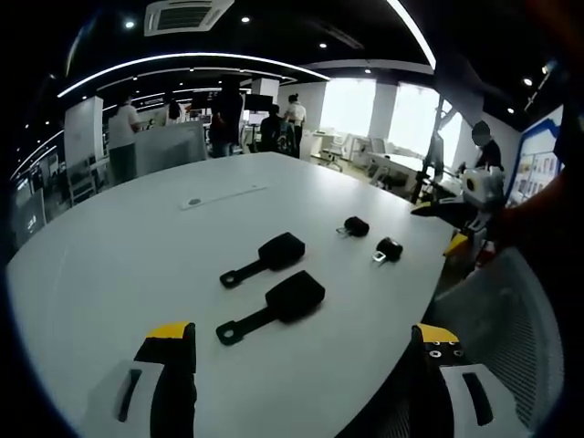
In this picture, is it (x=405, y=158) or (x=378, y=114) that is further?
(x=378, y=114)

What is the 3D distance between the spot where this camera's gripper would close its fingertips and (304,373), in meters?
0.127

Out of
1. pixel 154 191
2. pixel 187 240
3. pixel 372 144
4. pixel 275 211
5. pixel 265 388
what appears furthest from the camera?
pixel 372 144

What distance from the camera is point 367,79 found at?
3989mm

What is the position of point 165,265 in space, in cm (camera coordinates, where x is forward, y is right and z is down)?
(29.1, -25.2, 6.2)

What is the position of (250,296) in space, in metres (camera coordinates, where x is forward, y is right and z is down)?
(0.273, -0.077, 0.095)

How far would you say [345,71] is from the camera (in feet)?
13.890

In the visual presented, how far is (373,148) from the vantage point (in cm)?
262.2

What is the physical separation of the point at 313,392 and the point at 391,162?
2.409 meters

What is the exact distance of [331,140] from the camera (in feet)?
16.860

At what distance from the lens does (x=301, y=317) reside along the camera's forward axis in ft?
0.831

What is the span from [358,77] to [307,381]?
6.353 meters

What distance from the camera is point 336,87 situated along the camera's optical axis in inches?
184.53

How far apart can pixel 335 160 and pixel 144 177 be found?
4.931 m

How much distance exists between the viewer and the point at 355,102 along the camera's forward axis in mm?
4535

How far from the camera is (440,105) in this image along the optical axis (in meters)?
0.664

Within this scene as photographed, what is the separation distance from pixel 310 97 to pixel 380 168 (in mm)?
4923

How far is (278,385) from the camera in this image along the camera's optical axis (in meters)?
0.167

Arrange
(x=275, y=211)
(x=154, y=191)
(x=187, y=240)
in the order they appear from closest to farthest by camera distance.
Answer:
(x=187, y=240) → (x=275, y=211) → (x=154, y=191)

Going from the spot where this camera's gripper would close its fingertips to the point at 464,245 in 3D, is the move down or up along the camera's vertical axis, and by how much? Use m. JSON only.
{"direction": "up", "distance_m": 0.037}

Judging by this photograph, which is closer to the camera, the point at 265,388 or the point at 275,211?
the point at 265,388

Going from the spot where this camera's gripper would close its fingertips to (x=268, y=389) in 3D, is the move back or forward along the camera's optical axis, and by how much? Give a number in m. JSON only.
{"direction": "forward", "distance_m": 0.046}

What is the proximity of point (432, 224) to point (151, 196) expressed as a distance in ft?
3.244

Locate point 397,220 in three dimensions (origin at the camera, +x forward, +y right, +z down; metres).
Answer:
(0.547, 0.297, -0.038)

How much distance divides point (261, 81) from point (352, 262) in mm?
6670

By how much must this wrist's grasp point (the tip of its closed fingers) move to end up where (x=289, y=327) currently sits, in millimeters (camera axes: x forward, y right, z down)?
(122, -19, 68)

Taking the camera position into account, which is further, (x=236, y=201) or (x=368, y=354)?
(x=236, y=201)
